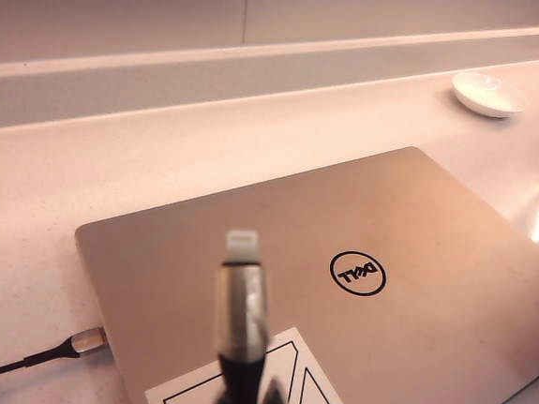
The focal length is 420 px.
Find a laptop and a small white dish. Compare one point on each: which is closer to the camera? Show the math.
Laptop: pixel (429, 311), depth ~ 28.5 cm
Small white dish: pixel (482, 93), depth ~ 59.2 cm
Comparison: 28.5 < 59.2
Answer: laptop
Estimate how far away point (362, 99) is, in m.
0.536
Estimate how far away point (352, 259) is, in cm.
30.7
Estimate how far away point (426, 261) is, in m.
0.318
